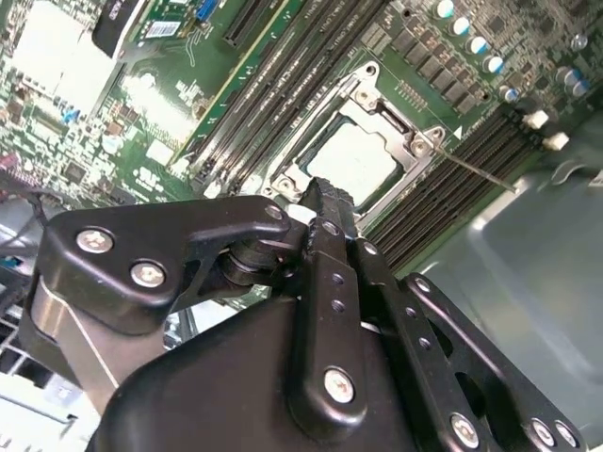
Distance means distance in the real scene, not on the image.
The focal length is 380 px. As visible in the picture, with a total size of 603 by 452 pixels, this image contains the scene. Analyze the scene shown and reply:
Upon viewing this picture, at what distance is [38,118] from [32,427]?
0.614 feet

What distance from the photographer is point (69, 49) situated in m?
0.191

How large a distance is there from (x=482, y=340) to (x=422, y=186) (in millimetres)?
148

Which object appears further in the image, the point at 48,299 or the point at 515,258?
the point at 515,258

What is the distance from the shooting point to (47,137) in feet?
0.731

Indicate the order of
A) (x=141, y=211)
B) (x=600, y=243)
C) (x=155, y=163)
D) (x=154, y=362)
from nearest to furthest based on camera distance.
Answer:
(x=154, y=362)
(x=141, y=211)
(x=600, y=243)
(x=155, y=163)

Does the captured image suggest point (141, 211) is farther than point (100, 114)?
No

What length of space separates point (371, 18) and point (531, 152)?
4.96 inches

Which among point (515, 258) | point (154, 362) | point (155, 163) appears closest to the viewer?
point (154, 362)

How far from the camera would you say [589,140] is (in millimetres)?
212

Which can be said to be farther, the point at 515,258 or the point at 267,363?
the point at 515,258

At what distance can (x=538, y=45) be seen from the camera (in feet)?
0.657

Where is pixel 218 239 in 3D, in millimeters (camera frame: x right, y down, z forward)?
(-20, 4, 93)

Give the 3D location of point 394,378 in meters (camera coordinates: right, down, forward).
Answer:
(0.020, 0.033, 0.079)

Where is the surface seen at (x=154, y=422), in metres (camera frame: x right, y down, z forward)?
(-0.020, 0.027, 0.050)

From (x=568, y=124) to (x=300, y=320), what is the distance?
0.754 feet

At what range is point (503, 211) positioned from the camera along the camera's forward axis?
239 mm

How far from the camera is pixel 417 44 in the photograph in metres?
0.195

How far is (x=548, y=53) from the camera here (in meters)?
0.202

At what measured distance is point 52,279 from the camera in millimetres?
66

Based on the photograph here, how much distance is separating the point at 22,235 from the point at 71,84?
0.113 metres

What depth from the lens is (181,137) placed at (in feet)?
0.734

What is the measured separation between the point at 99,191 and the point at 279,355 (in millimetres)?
216
